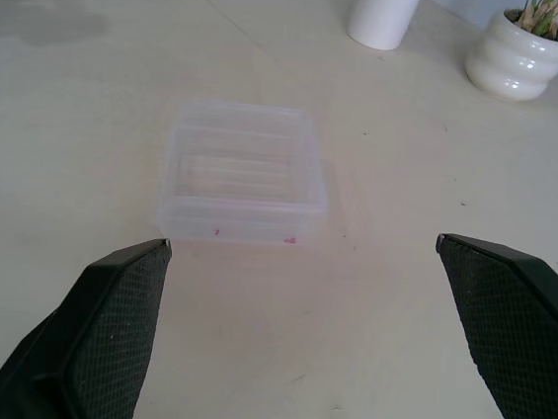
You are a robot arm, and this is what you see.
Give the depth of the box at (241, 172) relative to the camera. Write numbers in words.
twenty-nine centimetres
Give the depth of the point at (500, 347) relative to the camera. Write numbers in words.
eight centimetres
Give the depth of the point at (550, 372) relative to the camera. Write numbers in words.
six centimetres
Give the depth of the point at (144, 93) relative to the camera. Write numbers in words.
thirty-four centimetres
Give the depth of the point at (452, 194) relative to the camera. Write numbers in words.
thirty-two centimetres
